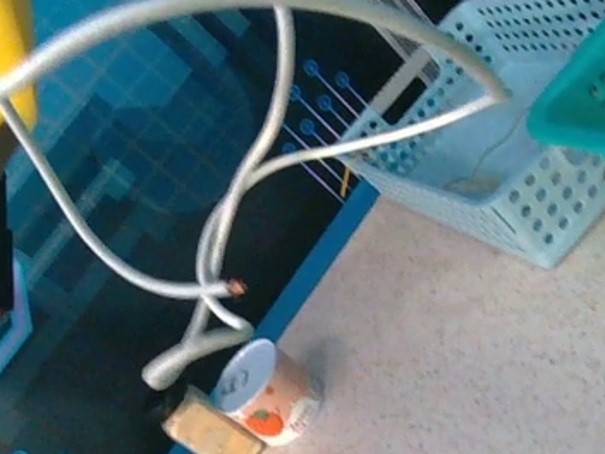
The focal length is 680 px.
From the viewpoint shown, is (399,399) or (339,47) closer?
(399,399)

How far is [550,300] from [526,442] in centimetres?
10.8

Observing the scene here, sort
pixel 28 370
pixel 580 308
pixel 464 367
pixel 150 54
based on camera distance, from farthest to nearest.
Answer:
1. pixel 150 54
2. pixel 28 370
3. pixel 464 367
4. pixel 580 308

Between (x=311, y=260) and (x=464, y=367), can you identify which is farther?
(x=311, y=260)

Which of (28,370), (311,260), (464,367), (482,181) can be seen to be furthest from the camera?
(311,260)

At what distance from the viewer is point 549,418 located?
40.2 centimetres

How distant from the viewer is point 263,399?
54.3cm

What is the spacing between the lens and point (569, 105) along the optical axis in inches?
16.97

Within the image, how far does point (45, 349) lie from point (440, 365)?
409 millimetres

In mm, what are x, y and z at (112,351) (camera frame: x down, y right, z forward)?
(134, -205, 708)

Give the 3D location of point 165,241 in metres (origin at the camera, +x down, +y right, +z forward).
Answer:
(0.016, -0.149, 0.730)

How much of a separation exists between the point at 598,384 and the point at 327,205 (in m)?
0.464

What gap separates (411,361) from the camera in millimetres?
527

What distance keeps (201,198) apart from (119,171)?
0.311 ft

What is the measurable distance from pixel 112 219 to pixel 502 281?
401 millimetres

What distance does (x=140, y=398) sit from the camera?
2.375 ft

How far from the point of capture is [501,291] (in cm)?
50.9

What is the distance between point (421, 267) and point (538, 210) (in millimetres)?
162

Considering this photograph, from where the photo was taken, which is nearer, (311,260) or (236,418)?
(236,418)

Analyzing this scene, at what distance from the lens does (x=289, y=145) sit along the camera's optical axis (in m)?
0.792

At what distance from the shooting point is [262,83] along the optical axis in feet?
2.533

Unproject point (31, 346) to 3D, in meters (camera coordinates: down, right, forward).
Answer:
(0.122, -0.278, 0.670)

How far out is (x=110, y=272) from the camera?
0.704m
